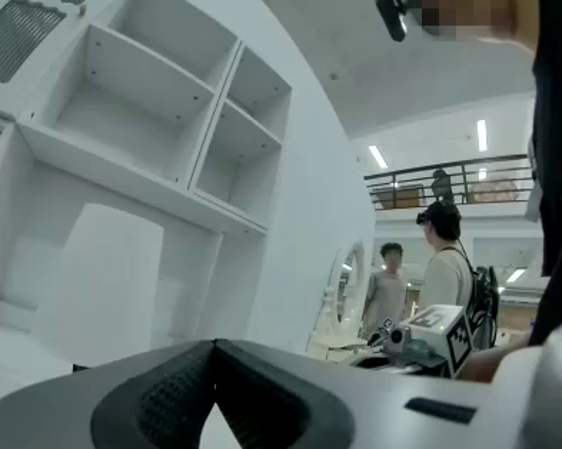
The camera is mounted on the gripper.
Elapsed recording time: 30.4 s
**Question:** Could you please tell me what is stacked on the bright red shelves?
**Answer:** The shelves are white, and look empty.

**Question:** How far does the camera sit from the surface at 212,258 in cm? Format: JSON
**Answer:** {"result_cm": 80.3}

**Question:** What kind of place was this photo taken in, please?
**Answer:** A large indoor room with a balcony.

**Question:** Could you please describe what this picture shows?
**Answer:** A tilted wide-angle view from a gripper shows white shelving, a white lampshade-like object, and people standing in a large indoor space with a railed upper level.

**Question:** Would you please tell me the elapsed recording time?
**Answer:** 30.4 s

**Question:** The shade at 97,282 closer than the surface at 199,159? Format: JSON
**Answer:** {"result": true}

